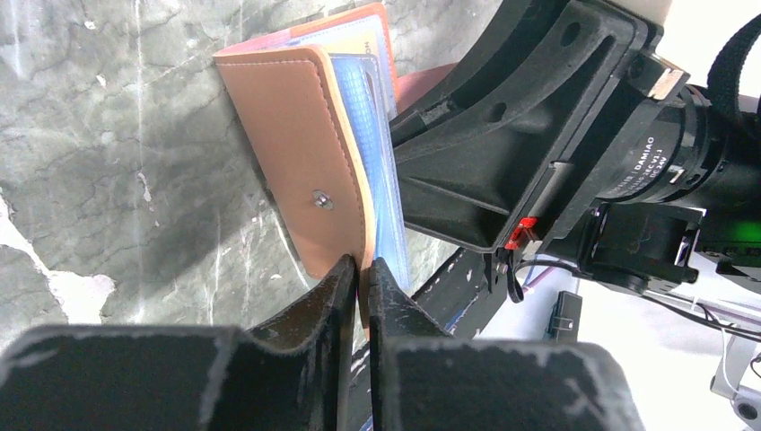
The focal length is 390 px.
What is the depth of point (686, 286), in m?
0.337
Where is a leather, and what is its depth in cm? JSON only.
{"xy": [281, 84], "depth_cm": 12.2}
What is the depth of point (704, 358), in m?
0.852
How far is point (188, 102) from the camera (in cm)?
13.7
